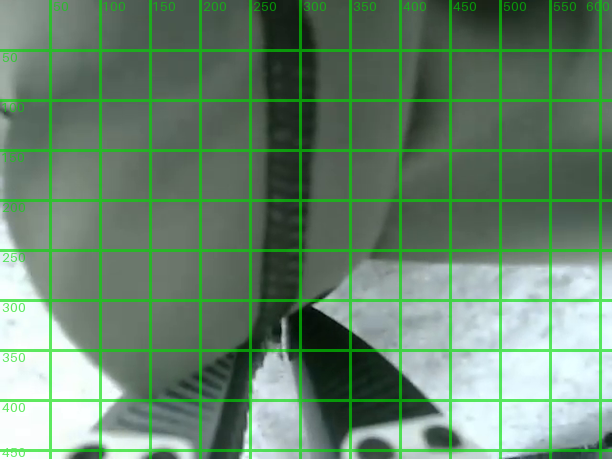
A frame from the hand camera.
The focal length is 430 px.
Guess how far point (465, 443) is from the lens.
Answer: Estimated at 7.2 centimetres.
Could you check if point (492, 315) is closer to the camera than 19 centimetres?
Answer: Yep.
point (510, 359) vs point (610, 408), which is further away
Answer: Point (610, 408) lies farther out.
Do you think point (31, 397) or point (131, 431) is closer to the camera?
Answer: Point (131, 431) is in front.
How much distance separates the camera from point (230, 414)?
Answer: Somewhere near 8.5 centimetres.
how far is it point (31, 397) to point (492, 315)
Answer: Just about 16.5 centimetres.
